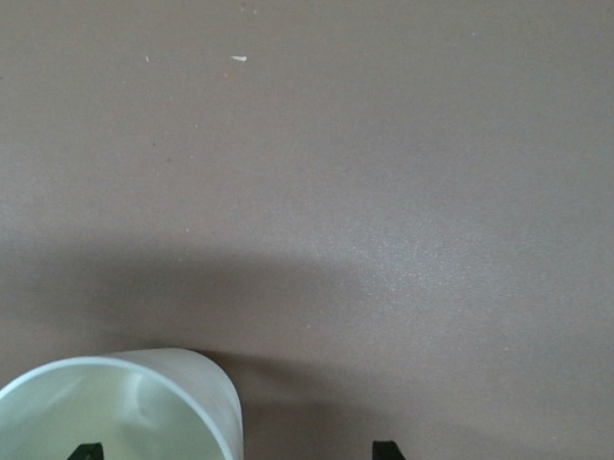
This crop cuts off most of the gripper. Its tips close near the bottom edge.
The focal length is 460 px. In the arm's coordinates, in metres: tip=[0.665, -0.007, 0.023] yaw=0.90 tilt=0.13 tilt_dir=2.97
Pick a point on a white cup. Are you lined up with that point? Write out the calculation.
White cup: at (162, 409)
Going straight down, the gripper lands at: (246, 422)
Error right in the image ~ -0.036 m
Error up in the image ~ 0.006 m
Image right, in the arm's axes = (cos(yaw), sin(yaw)) = (cos(0.90), sin(0.90)) = (0.622, 0.783)
Image up, in the arm's axes = (-sin(yaw), cos(yaw)) = (-0.783, 0.622)
Move = error right * image right + error up * image up = -0.036 * (0.622, 0.783) + 0.006 * (-0.783, 0.622) = (-0.027, -0.024) m
Target = tip + move = (0.665, -0.007) + (-0.027, -0.024) = (0.638, -0.031) m
Length of the move = sqrt((-0.027)**2 + (-0.024)**2) = 0.036 m
Lined up (within 0.02 m)? 0.036 >= 0.02, so no
